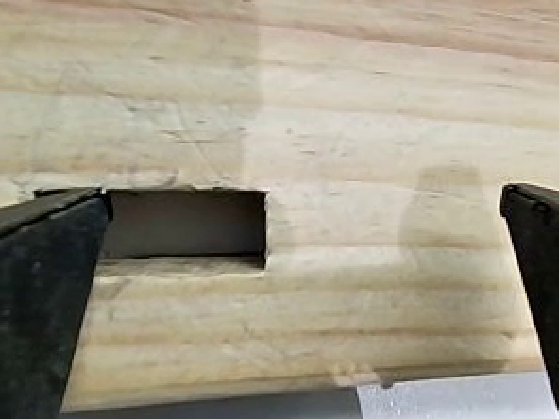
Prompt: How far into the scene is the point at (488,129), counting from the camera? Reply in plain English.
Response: Its depth is about 4.6 inches.

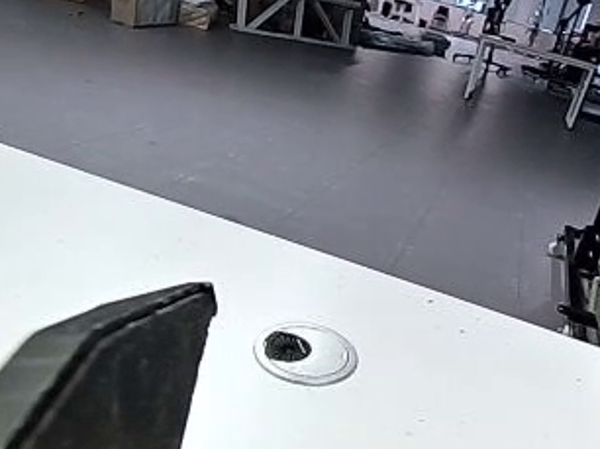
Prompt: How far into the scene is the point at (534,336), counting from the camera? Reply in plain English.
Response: Its depth is about 16.2 inches.

